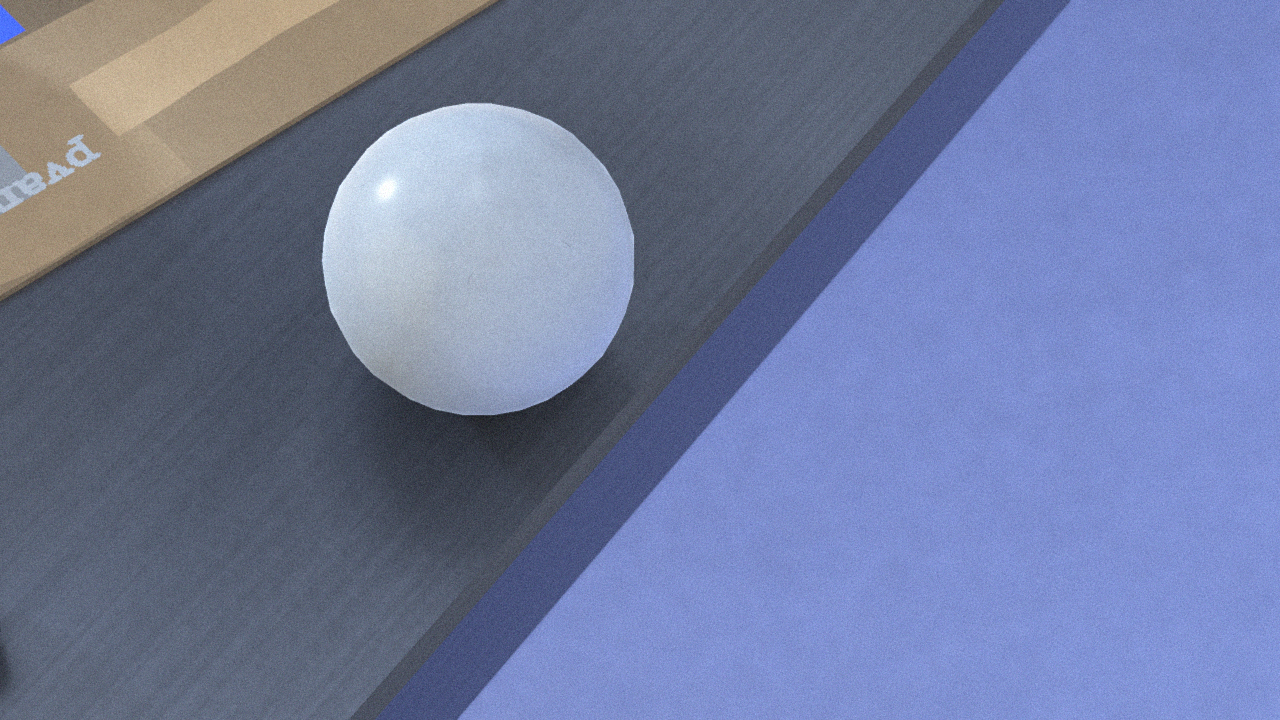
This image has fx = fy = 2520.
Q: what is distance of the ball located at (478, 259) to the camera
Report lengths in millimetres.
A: about 325 mm
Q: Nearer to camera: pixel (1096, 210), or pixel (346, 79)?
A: pixel (346, 79)
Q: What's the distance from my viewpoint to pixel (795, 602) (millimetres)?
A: about 1205 mm
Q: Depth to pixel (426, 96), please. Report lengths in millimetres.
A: about 393 mm
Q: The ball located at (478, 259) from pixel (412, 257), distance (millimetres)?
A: about 9 mm
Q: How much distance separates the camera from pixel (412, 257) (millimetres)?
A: about 326 mm
